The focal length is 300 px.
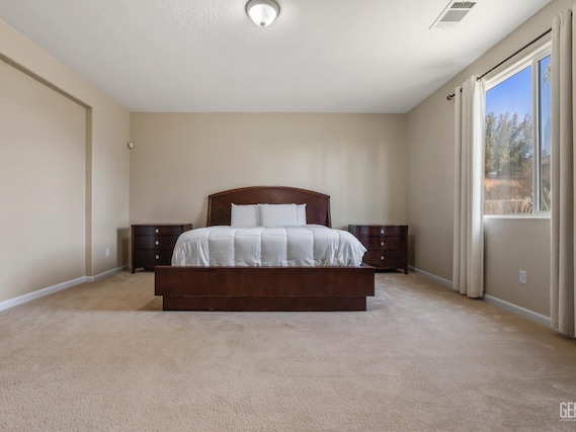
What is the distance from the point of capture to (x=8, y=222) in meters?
2.56

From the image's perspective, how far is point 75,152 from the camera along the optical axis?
11.4ft

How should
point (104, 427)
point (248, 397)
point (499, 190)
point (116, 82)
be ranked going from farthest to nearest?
point (116, 82)
point (499, 190)
point (248, 397)
point (104, 427)

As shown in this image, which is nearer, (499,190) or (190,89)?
(499,190)

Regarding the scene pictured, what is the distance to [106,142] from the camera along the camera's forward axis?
4.00m

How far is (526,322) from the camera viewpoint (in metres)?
2.42

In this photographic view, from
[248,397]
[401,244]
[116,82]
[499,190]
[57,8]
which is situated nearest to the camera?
[248,397]

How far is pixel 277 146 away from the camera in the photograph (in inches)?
187

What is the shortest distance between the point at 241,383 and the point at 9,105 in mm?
3122

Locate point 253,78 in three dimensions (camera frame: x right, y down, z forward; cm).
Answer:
(-41, -163, 349)

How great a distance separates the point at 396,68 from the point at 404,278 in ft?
8.56

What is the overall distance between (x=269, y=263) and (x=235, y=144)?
2689 millimetres

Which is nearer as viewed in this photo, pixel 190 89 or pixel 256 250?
pixel 256 250

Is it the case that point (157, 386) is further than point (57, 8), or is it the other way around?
point (57, 8)

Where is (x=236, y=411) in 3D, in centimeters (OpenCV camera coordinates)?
(-22, 82, 124)

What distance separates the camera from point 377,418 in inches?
47.9

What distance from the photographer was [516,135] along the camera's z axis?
9.20 feet

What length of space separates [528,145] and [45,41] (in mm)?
4479

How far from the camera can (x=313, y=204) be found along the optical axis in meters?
4.68

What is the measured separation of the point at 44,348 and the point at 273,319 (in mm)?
1531

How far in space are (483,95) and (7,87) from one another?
4.48 meters

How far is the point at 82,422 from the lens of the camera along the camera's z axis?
1.13 meters

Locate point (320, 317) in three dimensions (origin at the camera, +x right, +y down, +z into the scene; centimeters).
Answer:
(26, 84, 246)
